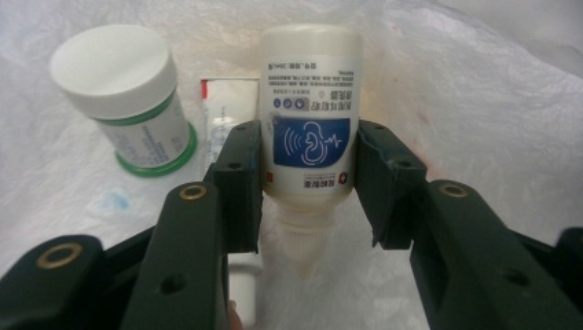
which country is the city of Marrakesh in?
Marrakesh is in Morocco.

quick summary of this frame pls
A dark two-jaw gripper is around an upside-down white bottle with a nozzle, with a white-lidded container and other small items on a crinkled whitish surface behind it.

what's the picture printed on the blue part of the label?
It's a white outline of an ear with curved sound waves on one side and a zigzag line on the other.

Tell me how far into the scene the point near (x=227, y=117) sits, measured from the camera.
Maybe 0.149 metres.

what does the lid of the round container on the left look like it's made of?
White plastic

